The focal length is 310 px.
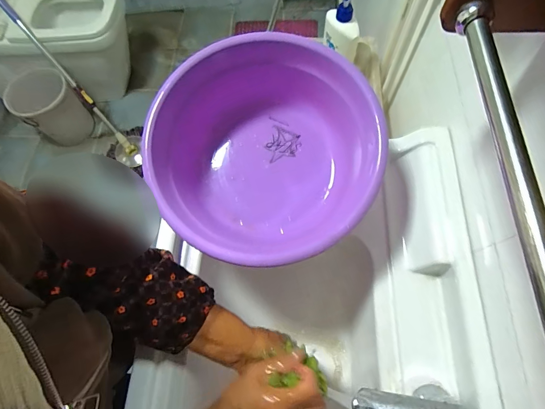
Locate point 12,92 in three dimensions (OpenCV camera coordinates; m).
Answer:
(-1.186, -0.512, 1.436)

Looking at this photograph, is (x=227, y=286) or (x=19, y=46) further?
(x=19, y=46)

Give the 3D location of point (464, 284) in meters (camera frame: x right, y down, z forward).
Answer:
(0.266, 0.111, 0.436)

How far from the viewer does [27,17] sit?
1366 mm

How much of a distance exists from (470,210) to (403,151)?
13.8 cm

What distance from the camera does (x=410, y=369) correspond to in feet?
1.427

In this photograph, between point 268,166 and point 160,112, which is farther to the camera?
point 268,166

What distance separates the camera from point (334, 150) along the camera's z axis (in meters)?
0.502

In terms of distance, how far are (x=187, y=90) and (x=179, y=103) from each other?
2.2 cm

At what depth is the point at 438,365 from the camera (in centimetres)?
42.3

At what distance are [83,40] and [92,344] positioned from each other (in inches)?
56.36

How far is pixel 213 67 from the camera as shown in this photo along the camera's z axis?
0.462 metres

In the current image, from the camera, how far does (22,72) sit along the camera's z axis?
1.345 m

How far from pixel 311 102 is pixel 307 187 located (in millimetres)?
136

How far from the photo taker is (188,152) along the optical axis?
525mm

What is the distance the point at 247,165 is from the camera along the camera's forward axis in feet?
1.759

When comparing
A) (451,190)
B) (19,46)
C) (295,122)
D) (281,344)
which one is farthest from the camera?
(19,46)

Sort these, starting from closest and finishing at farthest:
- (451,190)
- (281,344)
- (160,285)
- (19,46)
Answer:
(160,285) → (281,344) → (451,190) → (19,46)

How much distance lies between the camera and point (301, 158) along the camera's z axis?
0.531 m

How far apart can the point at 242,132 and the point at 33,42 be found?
4.103ft

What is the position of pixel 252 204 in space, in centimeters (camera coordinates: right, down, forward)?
(-3.3, 0.0, 52.1)

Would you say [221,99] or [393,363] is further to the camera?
[221,99]

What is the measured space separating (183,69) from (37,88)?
139.1 centimetres
